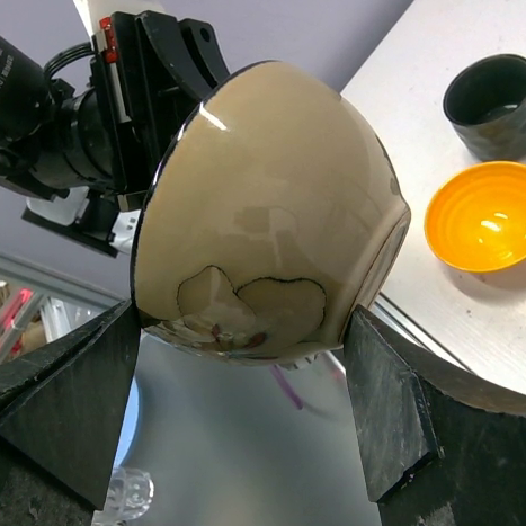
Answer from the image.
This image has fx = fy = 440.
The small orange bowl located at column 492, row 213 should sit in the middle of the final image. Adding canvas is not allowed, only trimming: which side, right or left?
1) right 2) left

2

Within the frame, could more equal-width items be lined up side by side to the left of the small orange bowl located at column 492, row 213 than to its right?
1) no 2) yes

2

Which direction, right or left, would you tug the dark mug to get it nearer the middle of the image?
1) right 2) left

2

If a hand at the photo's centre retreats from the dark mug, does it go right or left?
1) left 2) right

1

